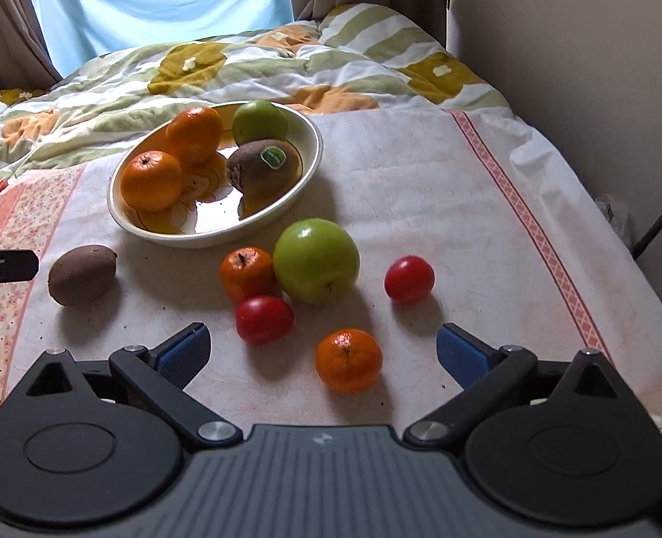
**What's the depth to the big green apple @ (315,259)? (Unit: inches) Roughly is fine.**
8 inches

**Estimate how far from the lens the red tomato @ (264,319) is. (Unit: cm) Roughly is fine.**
21 centimeters

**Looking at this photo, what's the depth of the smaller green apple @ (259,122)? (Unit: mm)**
298 millimeters

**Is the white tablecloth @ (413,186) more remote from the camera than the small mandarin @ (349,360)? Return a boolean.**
true

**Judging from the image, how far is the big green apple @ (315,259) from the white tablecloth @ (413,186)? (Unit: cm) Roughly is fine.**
14 centimeters

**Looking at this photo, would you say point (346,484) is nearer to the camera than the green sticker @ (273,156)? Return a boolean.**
true

